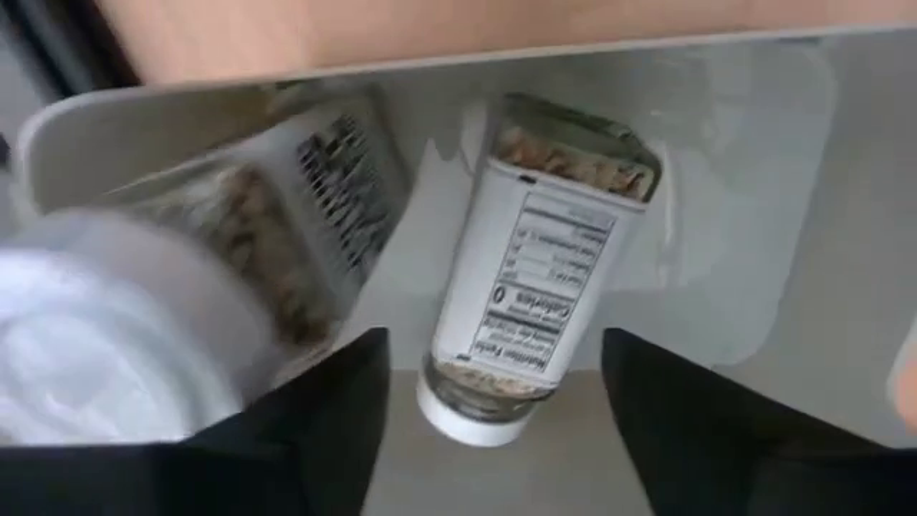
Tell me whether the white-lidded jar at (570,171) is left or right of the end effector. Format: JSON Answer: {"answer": "right"}
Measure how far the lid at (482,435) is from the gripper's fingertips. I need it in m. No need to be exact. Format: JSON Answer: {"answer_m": 0.06}
